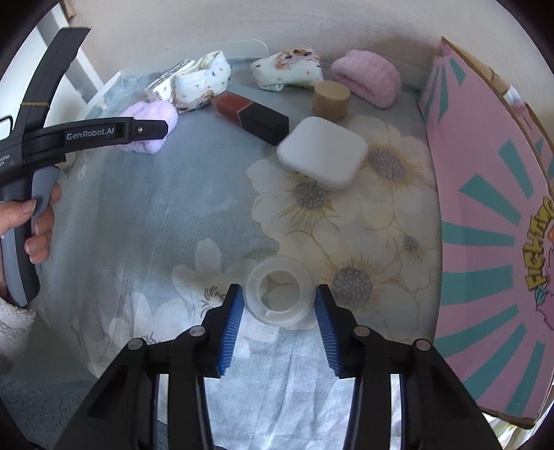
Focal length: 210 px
I'd like the distance from the camera to the point at (326,96).
0.155m
What's the camera depth reading for the point at (215,348)?
0.071m
i need the depth for the point at (265,342)
0.128m
Check whether the distance from the camera to the point at (353,83) is below 0.08m.
no
What distance separates the point at (326,96) from the point at (215,348)?
0.197m
Report the depth value at the point at (359,156).
0.152m
